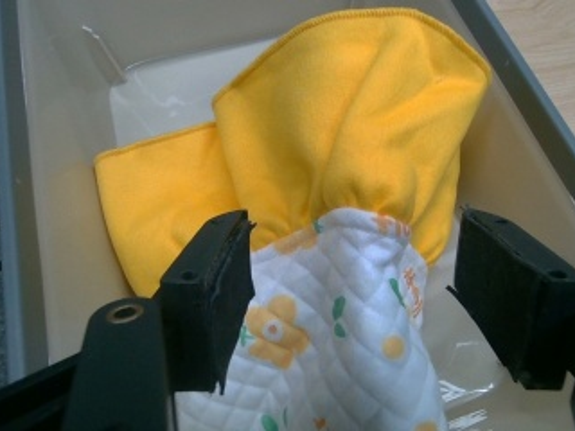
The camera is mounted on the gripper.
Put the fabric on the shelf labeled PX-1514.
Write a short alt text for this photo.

Gripper over yellow and floral quilted fabric in a bin

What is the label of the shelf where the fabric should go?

PX-1514

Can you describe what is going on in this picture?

Yellow fabric and white quilted fabric with a floral print lie bunched up in a pale plastic bin. Two dark gripper fingers reach in from the lower left and the right, on either side of the fabric. A bit of light wood-look surface shows at the top right corner.

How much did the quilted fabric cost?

I can't tell its price from the photo.

Work out how far pixel (x=367, y=385) is from the camera's viewpoint.

11.7 centimeters

how far between the yellow cloth at (x=356, y=115) and the quilted flowered cloth at (x=336, y=315)

6.7 centimeters

